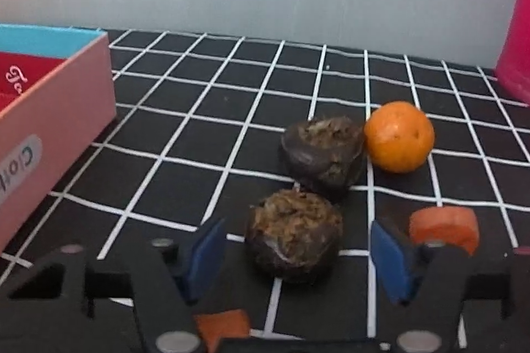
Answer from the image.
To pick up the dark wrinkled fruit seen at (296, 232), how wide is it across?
About 0.037 meters
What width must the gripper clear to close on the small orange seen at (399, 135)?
About 0.038 meters
